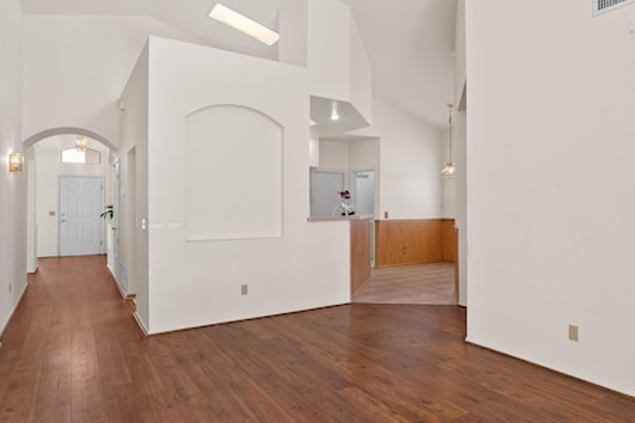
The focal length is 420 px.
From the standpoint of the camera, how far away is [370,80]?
6729 mm

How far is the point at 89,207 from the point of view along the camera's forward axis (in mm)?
11725

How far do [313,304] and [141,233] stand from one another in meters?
2.08

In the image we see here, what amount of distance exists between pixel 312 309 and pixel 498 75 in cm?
324

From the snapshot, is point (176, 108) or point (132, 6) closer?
point (176, 108)

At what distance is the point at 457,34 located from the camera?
489cm

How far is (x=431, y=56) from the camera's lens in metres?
6.10

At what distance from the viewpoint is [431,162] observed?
30.0ft

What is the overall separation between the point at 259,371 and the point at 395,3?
4364 mm

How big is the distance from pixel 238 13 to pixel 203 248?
3.67 metres

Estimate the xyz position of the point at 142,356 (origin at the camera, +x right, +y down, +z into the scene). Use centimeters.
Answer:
(-143, 120, 361)

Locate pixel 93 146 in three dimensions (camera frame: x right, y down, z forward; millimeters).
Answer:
(-5852, -1705, 11613)

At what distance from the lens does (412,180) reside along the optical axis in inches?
348

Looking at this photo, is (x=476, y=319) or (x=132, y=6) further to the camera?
(x=132, y=6)

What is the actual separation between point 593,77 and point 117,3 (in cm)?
656

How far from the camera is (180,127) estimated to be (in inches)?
170

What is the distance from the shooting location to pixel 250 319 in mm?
4630

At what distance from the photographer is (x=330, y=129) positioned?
7.50 metres

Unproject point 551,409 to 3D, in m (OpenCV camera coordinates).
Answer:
(1.41, 1.19, 2.40)

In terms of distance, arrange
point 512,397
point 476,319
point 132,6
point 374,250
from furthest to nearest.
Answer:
point 374,250
point 132,6
point 476,319
point 512,397

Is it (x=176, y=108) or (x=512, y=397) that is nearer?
(x=512, y=397)

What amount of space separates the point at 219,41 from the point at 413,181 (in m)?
4.63

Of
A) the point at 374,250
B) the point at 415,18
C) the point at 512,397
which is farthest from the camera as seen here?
the point at 374,250
